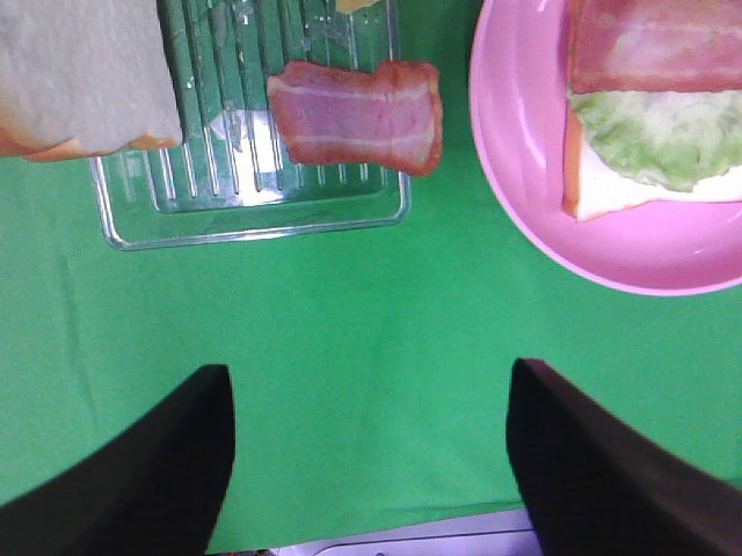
The side of the gripper that the plate at pixel x=661, y=248 is on is the right.
Counting only the direction the gripper points, the green cloth at pixel x=369, y=344 is ahead of the jaw tips by 17.9 centimetres.
The gap from the gripper tips to the sandwich at pixel x=653, y=64 is around 22.2 centimetres.
The off-center distance of the green cloth at pixel x=369, y=344 from the gripper centerline is 0.3 centimetres right.
The forward offset of the plate at pixel x=661, y=248 from the gripper's fingertips along the gripper's pointing direction is 18.1 centimetres.
